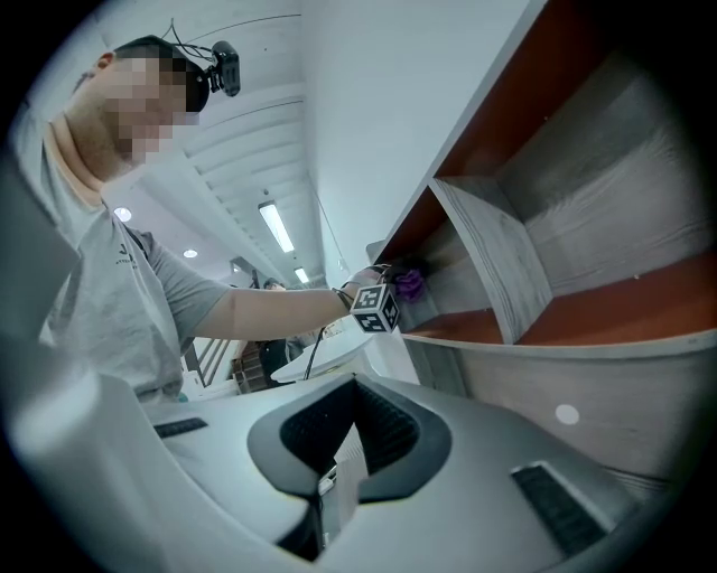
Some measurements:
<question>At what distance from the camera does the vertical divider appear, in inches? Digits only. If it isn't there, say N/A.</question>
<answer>5.8</answer>
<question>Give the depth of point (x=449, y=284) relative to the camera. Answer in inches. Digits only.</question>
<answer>14.6</answer>
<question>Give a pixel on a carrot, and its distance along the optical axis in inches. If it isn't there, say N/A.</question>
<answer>N/A</answer>
